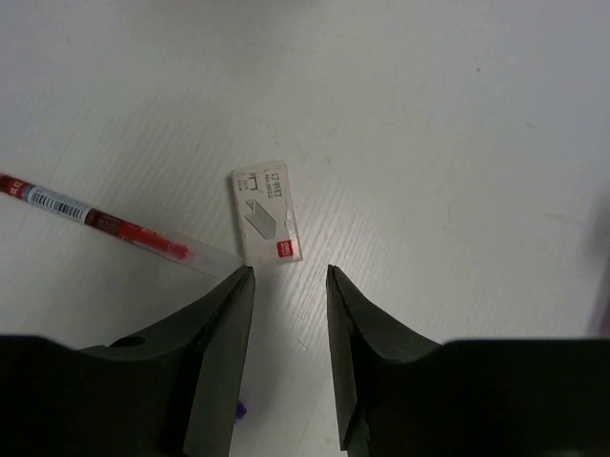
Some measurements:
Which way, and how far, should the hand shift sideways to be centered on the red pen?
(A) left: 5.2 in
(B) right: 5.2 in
A

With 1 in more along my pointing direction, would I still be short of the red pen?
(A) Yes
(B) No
A

